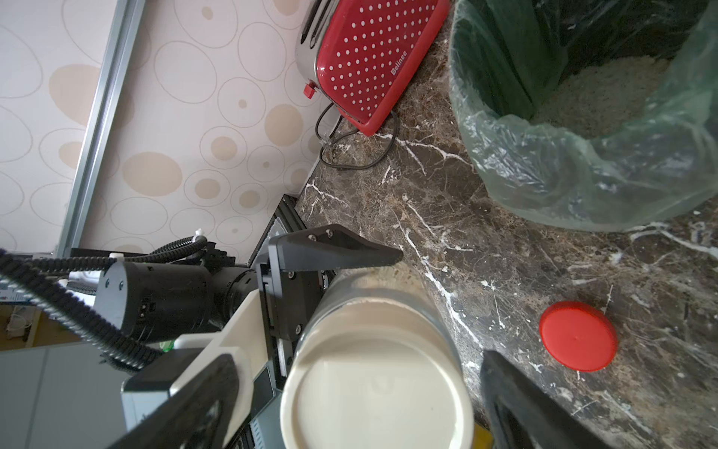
Q: For this image, determine the depth of the beige lid. A rough figure will do.
A: About 10cm.
Q: In this wrist-cam shot, should you move up or down to point straight at the beige lid?
A: Down.
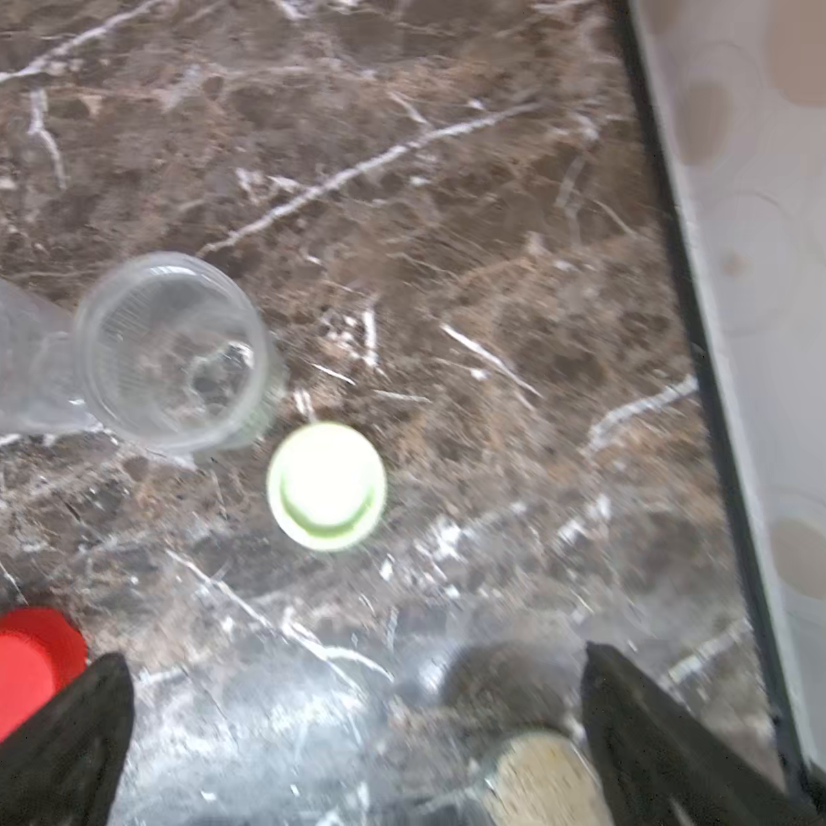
Q: For this image, determine the depth of the red lid @ [8, 672]. A rough figure will do.
A: About 28cm.
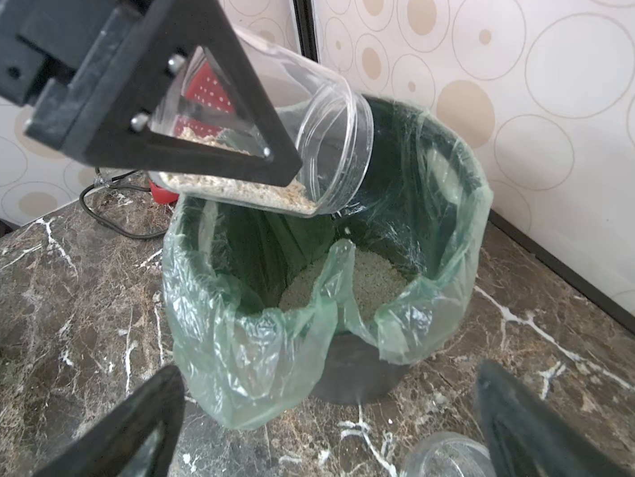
Q: For this image, determine the depth of the jar @ [325, 115]. A rough figure will do.
A: About 15cm.
